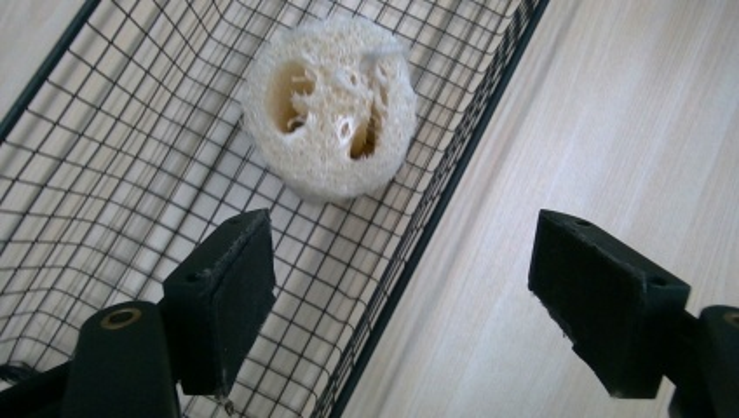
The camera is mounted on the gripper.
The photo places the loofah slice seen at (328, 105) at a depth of 13.0 centimeters.
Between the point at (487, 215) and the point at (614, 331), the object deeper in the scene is the point at (487, 215).
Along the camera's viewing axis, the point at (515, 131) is 21.4 centimeters out.
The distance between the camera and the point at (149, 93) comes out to 20.9 centimeters.
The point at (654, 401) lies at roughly 20.1 centimeters from the camera.
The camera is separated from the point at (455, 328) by 20.1 centimeters.
